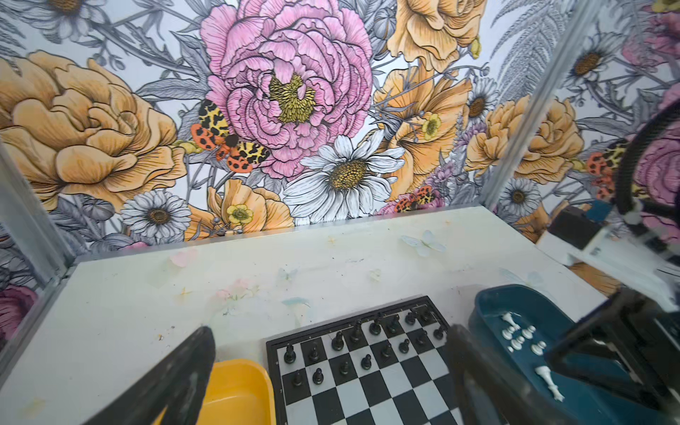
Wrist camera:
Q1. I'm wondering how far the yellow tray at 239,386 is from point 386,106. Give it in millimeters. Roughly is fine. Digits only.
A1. 576

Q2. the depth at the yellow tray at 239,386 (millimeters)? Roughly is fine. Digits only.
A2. 327

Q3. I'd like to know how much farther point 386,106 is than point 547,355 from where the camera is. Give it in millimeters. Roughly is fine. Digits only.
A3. 329

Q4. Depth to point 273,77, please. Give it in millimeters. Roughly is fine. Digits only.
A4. 467

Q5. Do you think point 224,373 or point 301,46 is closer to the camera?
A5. point 224,373

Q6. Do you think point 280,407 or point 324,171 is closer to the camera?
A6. point 280,407

